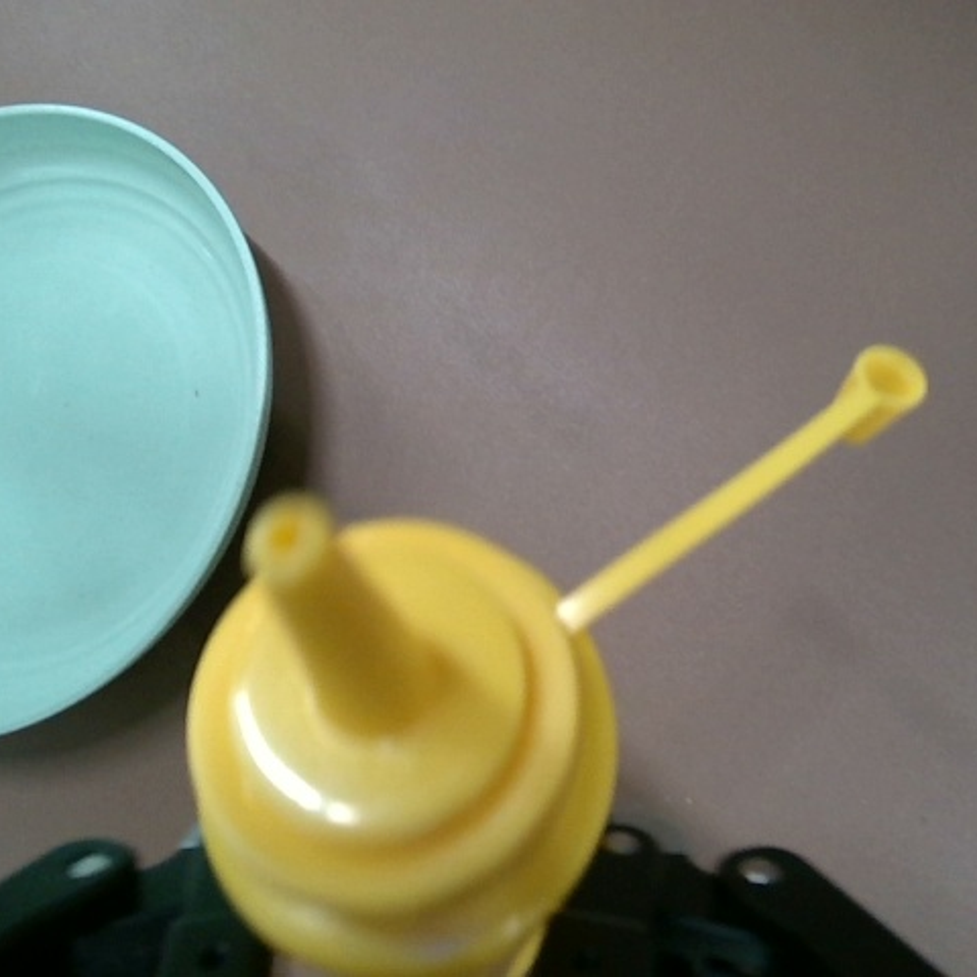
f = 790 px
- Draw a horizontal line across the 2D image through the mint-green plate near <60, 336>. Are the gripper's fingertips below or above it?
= Below.
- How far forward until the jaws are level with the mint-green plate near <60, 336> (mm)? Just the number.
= 110
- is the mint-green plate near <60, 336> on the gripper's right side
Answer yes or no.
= No.
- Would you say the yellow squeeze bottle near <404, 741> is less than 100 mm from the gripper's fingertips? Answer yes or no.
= Yes.
